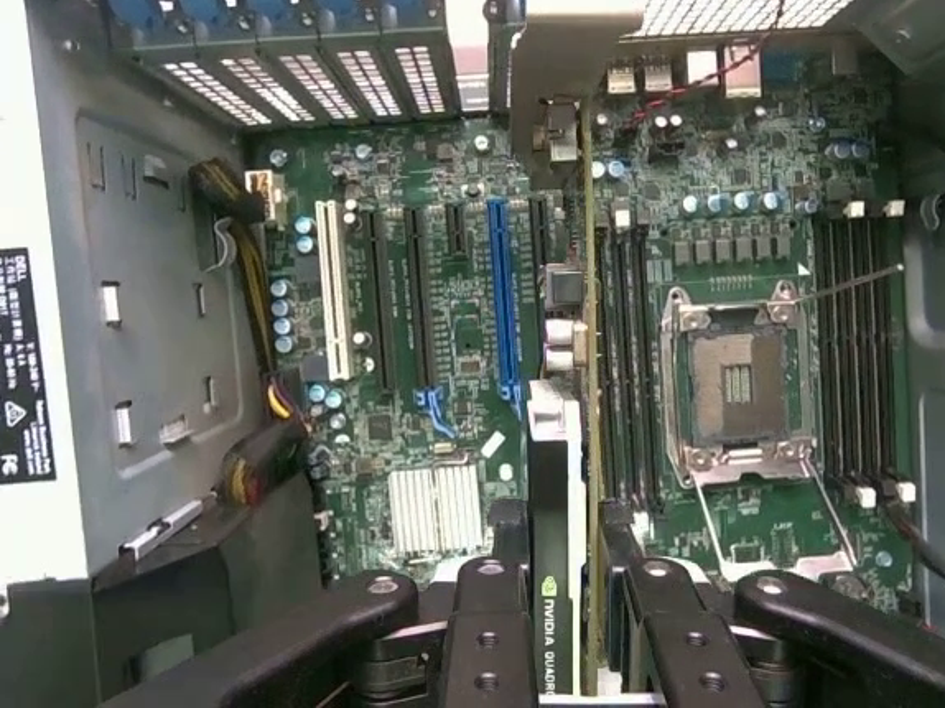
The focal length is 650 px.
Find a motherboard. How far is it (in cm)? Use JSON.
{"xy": [744, 201], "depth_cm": 31.9}
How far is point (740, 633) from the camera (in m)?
0.095
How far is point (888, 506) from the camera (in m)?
0.319
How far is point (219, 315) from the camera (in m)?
0.279
